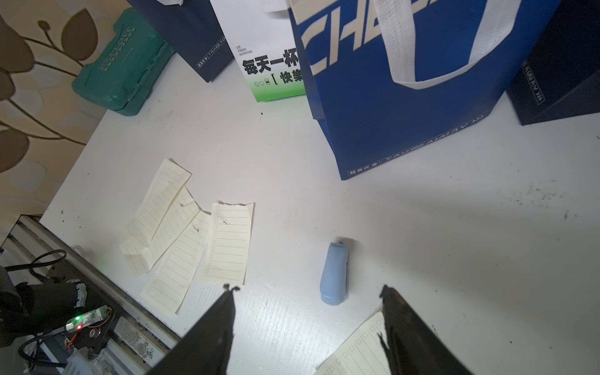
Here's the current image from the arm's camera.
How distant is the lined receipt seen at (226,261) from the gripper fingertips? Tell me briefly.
Distance is 0.243 meters.
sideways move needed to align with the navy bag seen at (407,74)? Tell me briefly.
Roughly 0.084 meters right.
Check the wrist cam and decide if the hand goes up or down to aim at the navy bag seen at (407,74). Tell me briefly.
Up, in the image.
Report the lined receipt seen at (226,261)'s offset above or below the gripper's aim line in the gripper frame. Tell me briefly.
The gripper should go 0.141 meters down.
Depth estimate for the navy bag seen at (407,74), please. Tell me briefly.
Depth: 0.177 meters.
